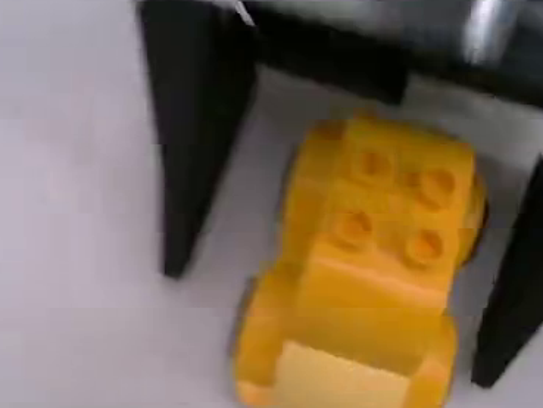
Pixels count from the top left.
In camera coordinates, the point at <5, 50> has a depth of 0.216 meters.
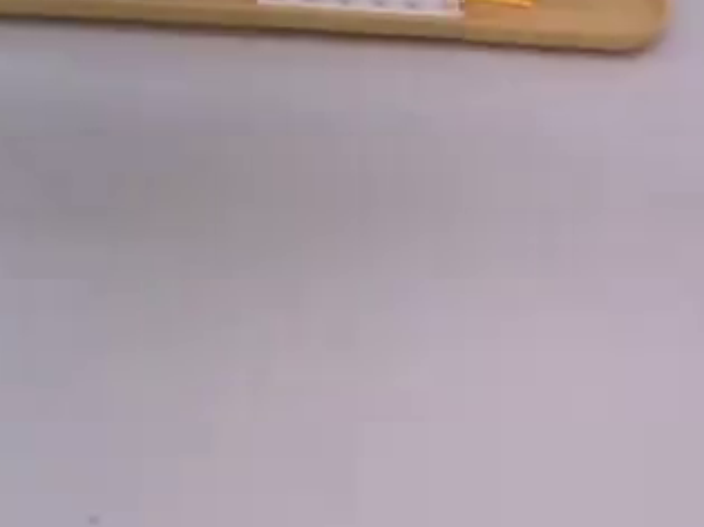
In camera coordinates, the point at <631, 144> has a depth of 0.398 meters.
